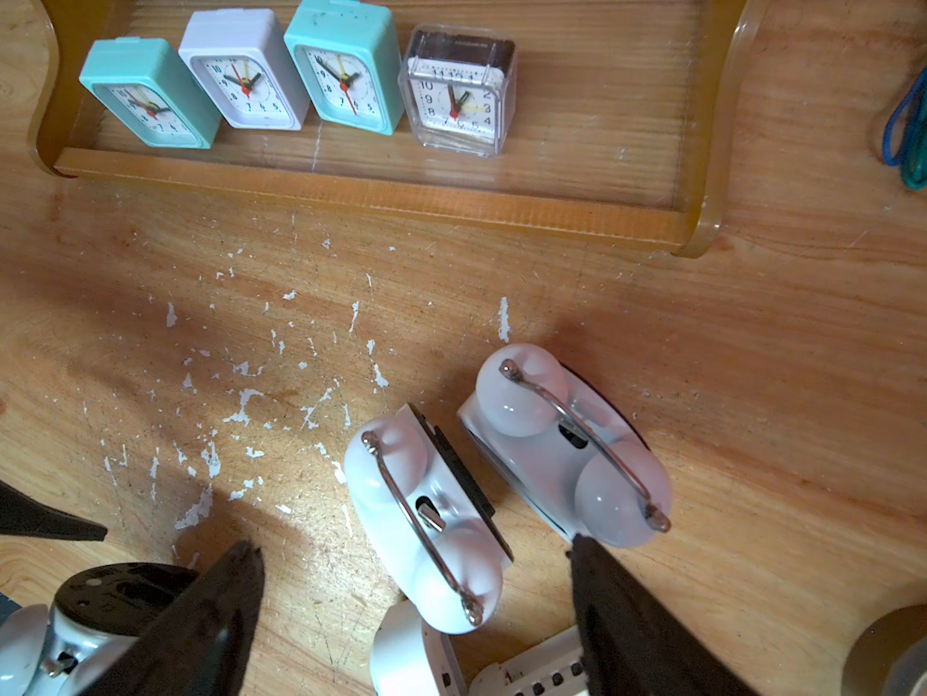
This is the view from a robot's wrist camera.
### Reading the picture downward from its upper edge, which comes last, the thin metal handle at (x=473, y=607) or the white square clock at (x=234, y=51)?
The thin metal handle

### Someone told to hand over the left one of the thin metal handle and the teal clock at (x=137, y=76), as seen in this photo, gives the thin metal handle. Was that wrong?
Yes

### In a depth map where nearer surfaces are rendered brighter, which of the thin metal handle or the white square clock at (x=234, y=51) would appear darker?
The white square clock

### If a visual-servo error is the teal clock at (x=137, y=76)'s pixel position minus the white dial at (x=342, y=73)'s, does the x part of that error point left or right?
Left

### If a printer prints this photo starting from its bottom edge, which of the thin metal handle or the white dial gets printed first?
The thin metal handle

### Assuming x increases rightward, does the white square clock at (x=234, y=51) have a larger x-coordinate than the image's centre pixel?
No

